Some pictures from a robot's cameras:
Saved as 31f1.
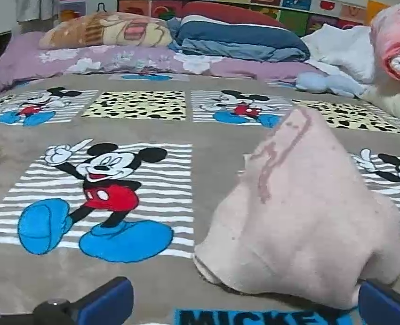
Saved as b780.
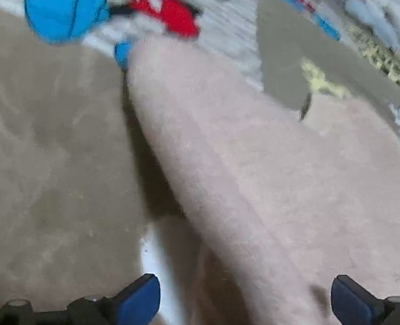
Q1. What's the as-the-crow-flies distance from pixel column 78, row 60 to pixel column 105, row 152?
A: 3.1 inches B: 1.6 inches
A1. A

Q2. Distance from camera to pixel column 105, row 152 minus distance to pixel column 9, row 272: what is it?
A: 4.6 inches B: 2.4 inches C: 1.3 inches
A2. B

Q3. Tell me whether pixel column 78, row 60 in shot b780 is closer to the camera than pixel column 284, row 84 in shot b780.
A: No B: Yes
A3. B

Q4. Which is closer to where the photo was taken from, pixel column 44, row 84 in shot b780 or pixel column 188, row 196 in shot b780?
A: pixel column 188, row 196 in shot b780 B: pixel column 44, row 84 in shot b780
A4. A

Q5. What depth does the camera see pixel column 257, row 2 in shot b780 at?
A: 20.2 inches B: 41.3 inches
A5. A

